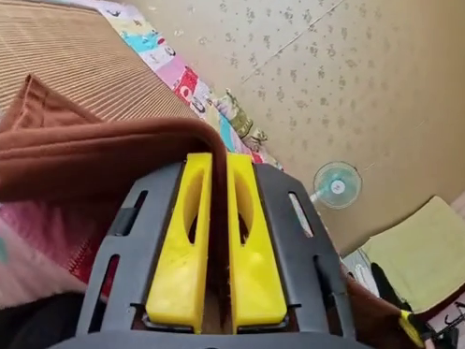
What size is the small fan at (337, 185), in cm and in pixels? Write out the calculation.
True size ≈ 38.6 cm
Edges: (313, 179), (359, 191)
Size in the image = √((359 - 313)² + (191 - 179)²) = 48 px
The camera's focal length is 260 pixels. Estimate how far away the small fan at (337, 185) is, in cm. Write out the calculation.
Distance = focal length × true size / size in the image = 260 × 38.6 / 48 = 209.1 cm
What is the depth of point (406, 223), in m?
2.442
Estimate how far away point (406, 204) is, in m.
2.439
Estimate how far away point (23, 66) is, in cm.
48.0
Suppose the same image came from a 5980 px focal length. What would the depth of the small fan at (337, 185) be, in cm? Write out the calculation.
Distance = focal length × true size / size in the image = 5980 × 38.6 / 48 = 4808.9 cm
